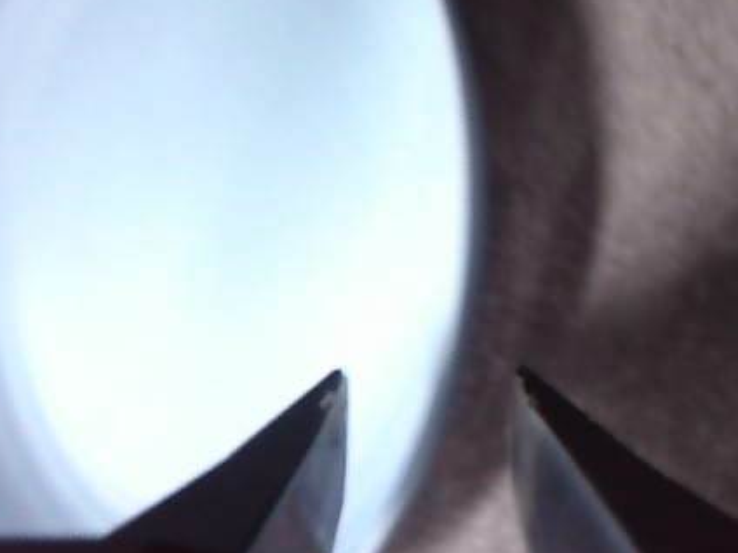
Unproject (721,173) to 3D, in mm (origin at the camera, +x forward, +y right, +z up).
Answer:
(115, 53, 16)

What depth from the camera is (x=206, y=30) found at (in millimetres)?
189

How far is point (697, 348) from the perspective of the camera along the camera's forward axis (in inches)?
4.64

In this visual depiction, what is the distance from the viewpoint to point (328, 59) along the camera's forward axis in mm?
164

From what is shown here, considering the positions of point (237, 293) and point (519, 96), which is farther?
point (237, 293)

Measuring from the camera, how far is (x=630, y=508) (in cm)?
8.6

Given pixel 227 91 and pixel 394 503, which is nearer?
pixel 394 503

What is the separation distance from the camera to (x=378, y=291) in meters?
0.15

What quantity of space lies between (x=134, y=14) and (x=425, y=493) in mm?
142

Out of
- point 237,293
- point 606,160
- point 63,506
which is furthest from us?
point 63,506

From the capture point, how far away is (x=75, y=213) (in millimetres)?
224

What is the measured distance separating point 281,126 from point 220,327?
0.162 feet

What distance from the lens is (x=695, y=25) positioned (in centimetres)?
11.7

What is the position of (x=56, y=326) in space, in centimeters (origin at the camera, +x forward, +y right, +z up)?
(22.8, -8.6, -1.4)

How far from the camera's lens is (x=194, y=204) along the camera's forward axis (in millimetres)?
193

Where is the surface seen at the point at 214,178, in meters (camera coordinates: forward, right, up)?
(0.188, -0.036, 0.023)

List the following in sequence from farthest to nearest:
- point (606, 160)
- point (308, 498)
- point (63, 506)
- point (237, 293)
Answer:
point (63, 506) → point (237, 293) → point (606, 160) → point (308, 498)

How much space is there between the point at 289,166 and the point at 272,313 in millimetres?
33

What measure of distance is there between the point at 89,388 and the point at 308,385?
0.260 ft

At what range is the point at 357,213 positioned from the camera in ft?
0.52

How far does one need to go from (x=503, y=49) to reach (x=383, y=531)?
8.8 cm

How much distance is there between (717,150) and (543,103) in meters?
0.03

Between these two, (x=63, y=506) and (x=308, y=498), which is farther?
(x=63, y=506)
